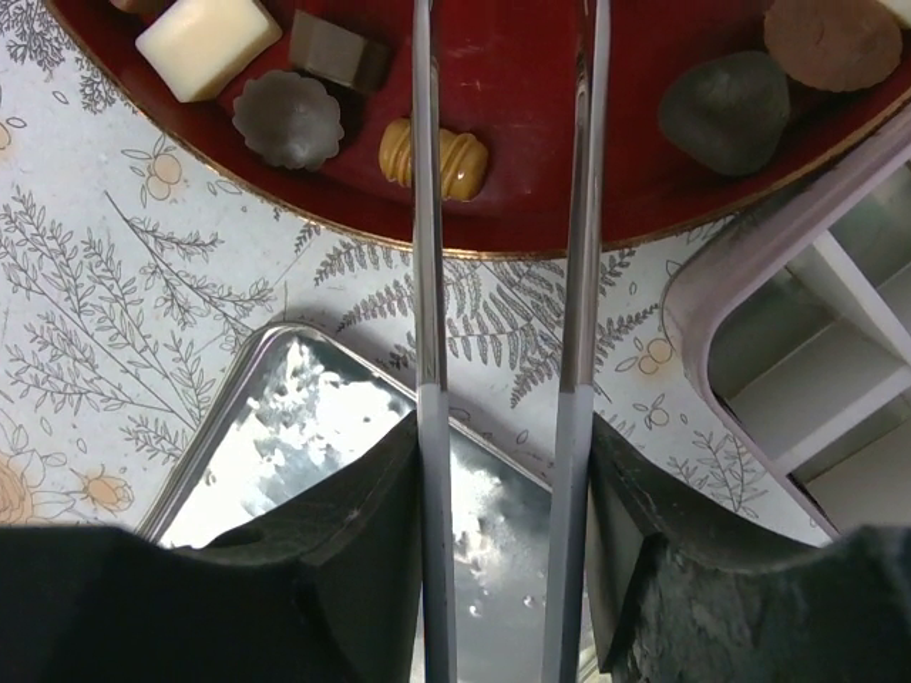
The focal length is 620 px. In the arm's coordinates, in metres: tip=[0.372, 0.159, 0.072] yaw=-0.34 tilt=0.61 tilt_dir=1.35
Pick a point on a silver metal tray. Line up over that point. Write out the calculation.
Silver metal tray: pixel (308, 406)
Going straight down, the gripper lands at: (523, 350)
Offset right in the image ≈ -0.079 m
Offset up in the image ≈ -0.023 m
Image right, in the arm's axes = (cos(yaw), sin(yaw)) = (cos(-0.34), sin(-0.34)) = (0.943, -0.333)
Image up, in the arm's axes = (-sin(yaw), cos(yaw)) = (0.333, 0.943)
Move = offset right * image right + offset up * image up = -0.079 * (0.943, -0.333) + (-0.023) * (0.333, 0.943) = (-0.082, 0.005) m
New position = tip + move = (0.372, 0.159) + (-0.082, 0.005) = (0.290, 0.164) m
Distance to move = sqrt((-0.082)^2 + 0.005^2) = 0.082 m
Lined up to begin with (within 0.02 m)? 0.082 >= 0.02, so no
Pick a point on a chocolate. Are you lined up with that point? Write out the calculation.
Chocolate: pixel (831, 36)
Going straight down, the gripper lands at: (523, 350)
Offset right in the image ≈ 0.082 m
Offset up in the image ≈ 0.093 m
Image right, in the arm's axes = (cos(yaw), sin(yaw)) = (cos(-0.34), sin(-0.34)) = (0.943, -0.333)
Image up, in the arm's axes = (-sin(yaw), cos(yaw)) = (0.333, 0.943)
Move = offset right * image right + offset up * image up = 0.082 * (0.943, -0.333) + 0.093 * (0.333, 0.943) = (0.108, 0.060) m
New position = tip + move = (0.372, 0.159) + (0.108, 0.060) = (0.480, 0.219) m
Distance to move = sqrt(0.108^2 + 0.060^2) = 0.124 m
Lined up (within 0.02 m)? 0.124 >= 0.02, so no
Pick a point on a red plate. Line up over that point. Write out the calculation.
Red plate: pixel (508, 39)
Going straight down, the gripper lands at: (523, 350)
Offset right in the image ≈ -0.004 m
Offset up in the image ≈ 0.097 m
Image right, in the arm's axes = (cos(yaw), sin(yaw)) = (cos(-0.34), sin(-0.34)) = (0.943, -0.333)
Image up, in the arm's axes = (-sin(yaw), cos(yaw)) = (0.333, 0.943)
Move = offset right * image right + offset up * image up = -0.004 * (0.943, -0.333) + 0.097 * (0.333, 0.943) = (0.029, 0.093) m
New position = tip + move = (0.372, 0.159) + (0.029, 0.093) = (0.401, 0.252) m
Distance to move = sqrt(0.029^2 + 0.093^2) = 0.097 m
Lined up to begin with (within 0.02 m)? 0.097 >= 0.02, so no
